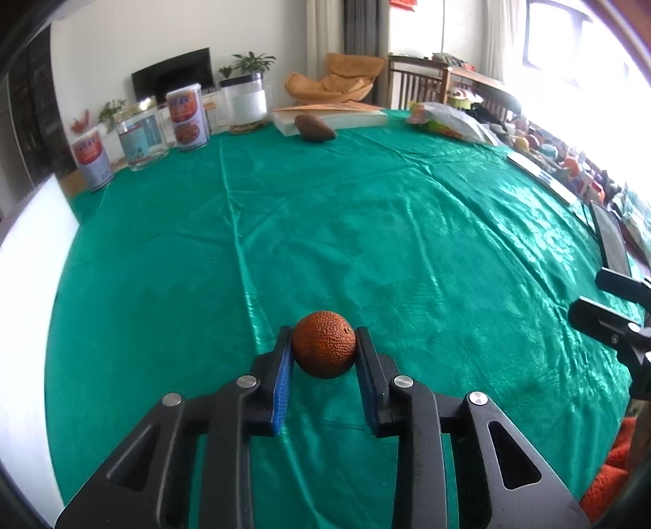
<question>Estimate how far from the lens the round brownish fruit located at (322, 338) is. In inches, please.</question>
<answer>3.9 in</answer>
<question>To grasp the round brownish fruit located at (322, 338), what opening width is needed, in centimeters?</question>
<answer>2.7 cm</answer>
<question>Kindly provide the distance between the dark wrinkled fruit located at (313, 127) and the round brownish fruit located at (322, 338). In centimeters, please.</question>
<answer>34.4 cm</answer>
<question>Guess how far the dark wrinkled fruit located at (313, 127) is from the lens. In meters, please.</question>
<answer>0.341 m</answer>
